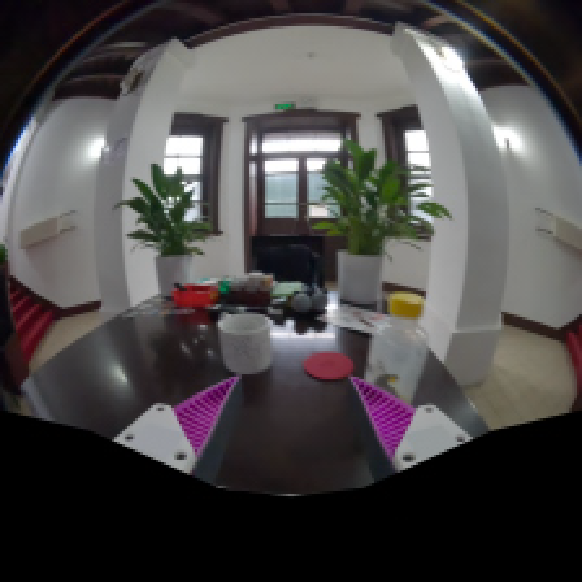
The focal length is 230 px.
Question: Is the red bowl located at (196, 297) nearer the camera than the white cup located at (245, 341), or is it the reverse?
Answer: white cup

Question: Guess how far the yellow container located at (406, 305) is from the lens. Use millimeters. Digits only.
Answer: 205

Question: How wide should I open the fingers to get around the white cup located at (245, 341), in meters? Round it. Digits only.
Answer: 0.08

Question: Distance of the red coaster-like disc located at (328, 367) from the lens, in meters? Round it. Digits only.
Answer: 0.38

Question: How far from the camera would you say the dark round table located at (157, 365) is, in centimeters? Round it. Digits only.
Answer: 36

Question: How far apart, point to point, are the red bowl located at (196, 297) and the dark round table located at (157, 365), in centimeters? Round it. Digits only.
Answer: 33

